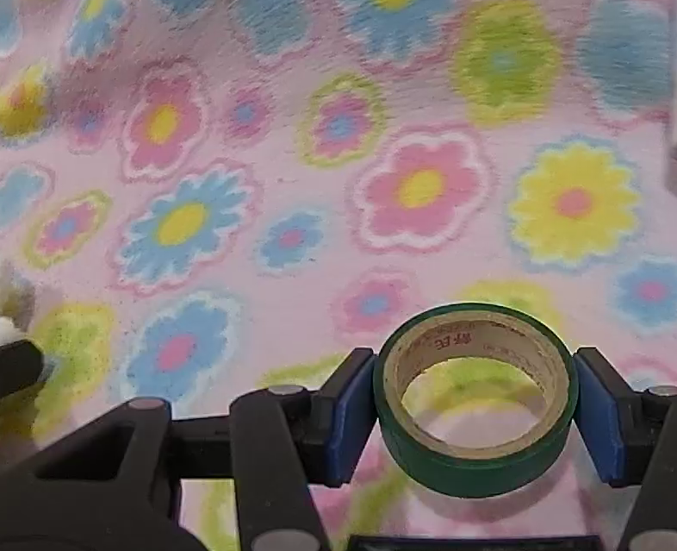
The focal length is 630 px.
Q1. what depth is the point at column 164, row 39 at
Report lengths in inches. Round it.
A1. 13 in

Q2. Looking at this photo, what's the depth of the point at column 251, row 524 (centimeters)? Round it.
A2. 7 cm

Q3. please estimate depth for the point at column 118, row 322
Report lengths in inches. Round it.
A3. 10 in

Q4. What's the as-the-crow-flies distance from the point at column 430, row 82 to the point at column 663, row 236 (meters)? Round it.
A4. 0.13 m

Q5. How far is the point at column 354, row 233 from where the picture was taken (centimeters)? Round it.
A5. 26 cm

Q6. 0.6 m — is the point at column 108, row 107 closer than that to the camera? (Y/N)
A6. Y

